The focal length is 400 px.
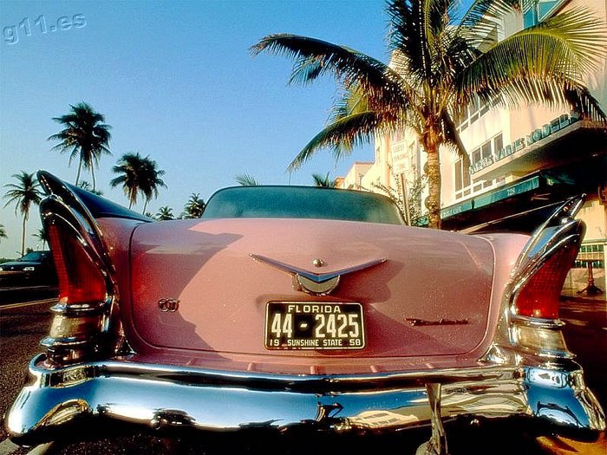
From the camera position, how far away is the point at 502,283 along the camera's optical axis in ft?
5.31

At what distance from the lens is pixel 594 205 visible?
10.5 metres

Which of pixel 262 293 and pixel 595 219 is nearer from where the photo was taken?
pixel 262 293

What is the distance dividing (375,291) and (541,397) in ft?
2.14

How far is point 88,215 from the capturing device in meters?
1.47

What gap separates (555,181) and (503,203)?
6.68ft

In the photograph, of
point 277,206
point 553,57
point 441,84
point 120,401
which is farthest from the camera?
point 441,84

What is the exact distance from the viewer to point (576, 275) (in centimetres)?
1152

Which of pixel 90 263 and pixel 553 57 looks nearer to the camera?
pixel 90 263

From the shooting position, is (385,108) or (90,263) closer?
(90,263)

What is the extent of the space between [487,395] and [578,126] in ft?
29.8

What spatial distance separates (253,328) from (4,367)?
11.3ft

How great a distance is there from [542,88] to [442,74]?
1.64m

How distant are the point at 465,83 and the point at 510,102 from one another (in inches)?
61.8

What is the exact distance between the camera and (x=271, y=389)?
1266 mm

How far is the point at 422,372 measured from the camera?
1.32 metres

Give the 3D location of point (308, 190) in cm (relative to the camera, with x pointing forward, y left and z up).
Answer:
(291, -3, 27)

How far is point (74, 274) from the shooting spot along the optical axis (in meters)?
1.44

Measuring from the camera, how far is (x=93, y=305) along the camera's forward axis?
1.43 metres

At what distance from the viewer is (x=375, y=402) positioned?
1274 mm

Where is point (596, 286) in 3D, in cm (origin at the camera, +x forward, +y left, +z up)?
(1054, -773, -156)

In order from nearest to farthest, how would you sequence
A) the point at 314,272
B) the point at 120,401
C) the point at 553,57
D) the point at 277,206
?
the point at 120,401, the point at 314,272, the point at 277,206, the point at 553,57

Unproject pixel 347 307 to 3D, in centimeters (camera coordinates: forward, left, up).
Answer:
(155, -17, -31)
